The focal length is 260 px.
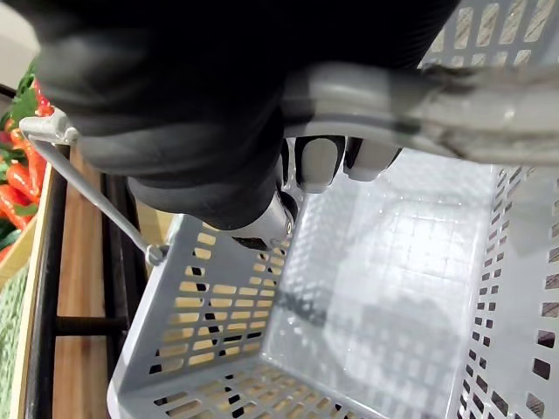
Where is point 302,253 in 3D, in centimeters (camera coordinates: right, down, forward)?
(4.0, 4.5, 34.7)

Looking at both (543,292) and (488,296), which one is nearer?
(543,292)

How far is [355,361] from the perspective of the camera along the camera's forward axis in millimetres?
287

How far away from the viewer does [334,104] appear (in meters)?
0.06

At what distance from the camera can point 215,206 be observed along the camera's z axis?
0.231ft

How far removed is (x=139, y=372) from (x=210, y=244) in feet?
0.38

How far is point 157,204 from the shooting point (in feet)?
0.23

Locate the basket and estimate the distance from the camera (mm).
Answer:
(218, 289), 283 mm

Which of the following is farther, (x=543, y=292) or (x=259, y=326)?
(x=259, y=326)

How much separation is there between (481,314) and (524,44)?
211 mm

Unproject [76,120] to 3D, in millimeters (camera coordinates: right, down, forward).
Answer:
(-37, -19, 50)

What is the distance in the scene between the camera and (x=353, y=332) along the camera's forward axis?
29.6 cm

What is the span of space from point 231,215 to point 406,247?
27.1 centimetres

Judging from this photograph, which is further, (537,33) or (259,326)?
(259,326)

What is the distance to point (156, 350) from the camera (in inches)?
8.58

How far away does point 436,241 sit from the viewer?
0.28 meters

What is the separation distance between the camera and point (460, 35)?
0.623 feet

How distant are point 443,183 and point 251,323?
268mm
